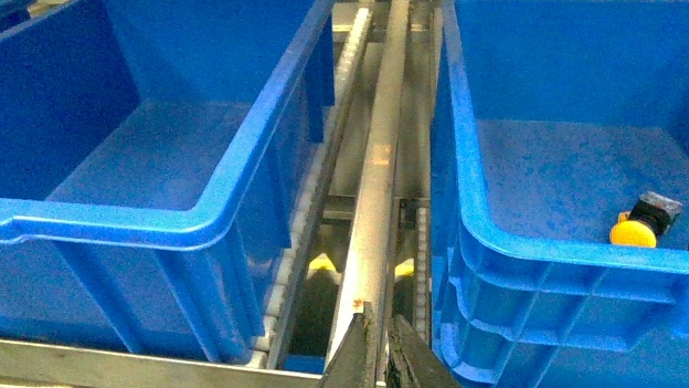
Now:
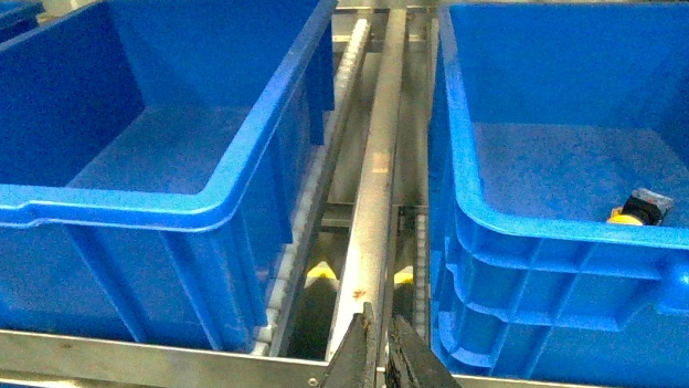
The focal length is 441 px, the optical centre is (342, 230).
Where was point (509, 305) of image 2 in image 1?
[514, 324]
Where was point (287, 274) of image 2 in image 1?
[286, 279]
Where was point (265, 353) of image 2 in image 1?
[263, 362]
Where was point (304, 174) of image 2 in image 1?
[303, 173]
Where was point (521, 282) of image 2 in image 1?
[528, 303]
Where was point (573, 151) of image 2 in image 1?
[579, 151]
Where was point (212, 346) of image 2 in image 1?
[208, 357]
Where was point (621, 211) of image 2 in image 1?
[628, 216]
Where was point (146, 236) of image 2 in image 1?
[137, 251]
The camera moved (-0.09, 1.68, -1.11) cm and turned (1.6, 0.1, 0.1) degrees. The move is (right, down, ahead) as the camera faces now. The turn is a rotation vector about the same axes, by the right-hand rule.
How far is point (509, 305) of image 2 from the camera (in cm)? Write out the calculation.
Same point in image 1: (514, 324)
Lens distortion: small
Corrected for the turn = (514, 324) rotated by (-1.6, -0.1, -0.1) degrees = (514, 337)
Parallax in y = 337 − 305 = 32 px
Pixels from centre = 337 − 230 = 107 px
Depth = (focal length × move down − pixels from centre × move ahead) / parallax = (441 × 1.68 − 107 × (-1.11)) / 32 = (740.88 − (-118.77)) / 32 = 859.65 / 32 = 26.9 cm
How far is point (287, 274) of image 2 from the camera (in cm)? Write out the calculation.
Same point in image 1: (286, 279)
Lens distortion: small
Corrected for the turn = (286, 279) rotated by (-1.6, -0.1, -0.1) degrees = (285, 292)
Parallax in y = 292 − 274 = 18 px
Pixels from centre = 292 − 230 = 62 px
Depth = (focal length × move down − pixels from centre × move ahead) / parallax = (441 × 1.68 − 62 × (-1.11)) / 18 = (740.88 − (-68.82)) / 18 = 809.7 / 18 = 45.0 cm
